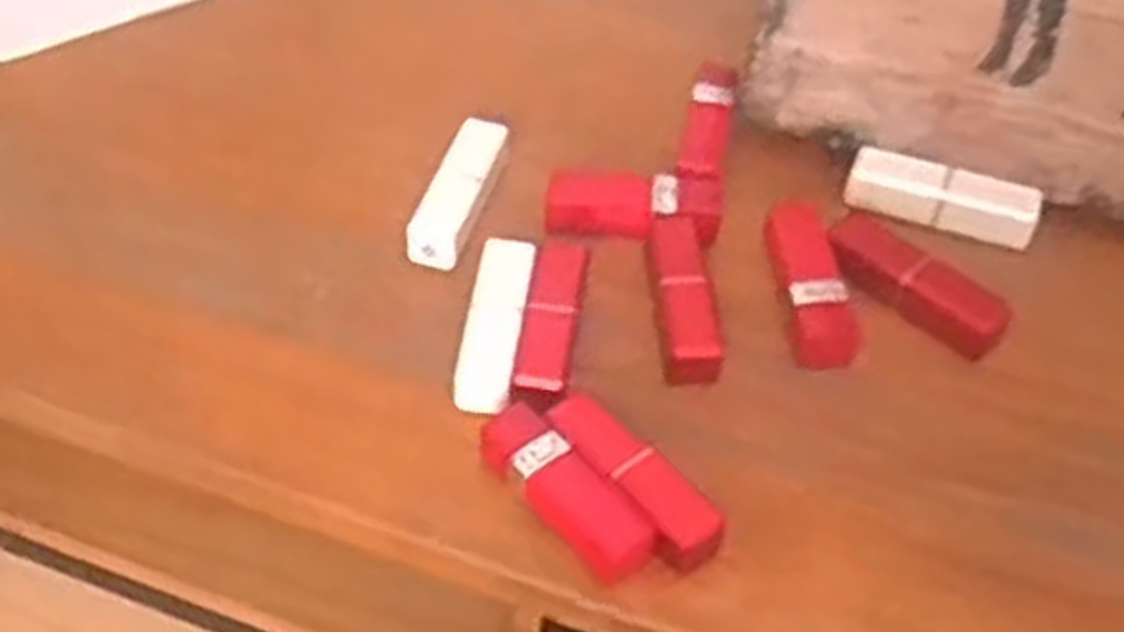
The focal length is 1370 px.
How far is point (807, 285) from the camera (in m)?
0.554
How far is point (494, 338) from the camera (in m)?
0.544
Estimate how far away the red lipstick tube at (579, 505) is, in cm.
49.9
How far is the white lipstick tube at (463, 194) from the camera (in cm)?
60.2
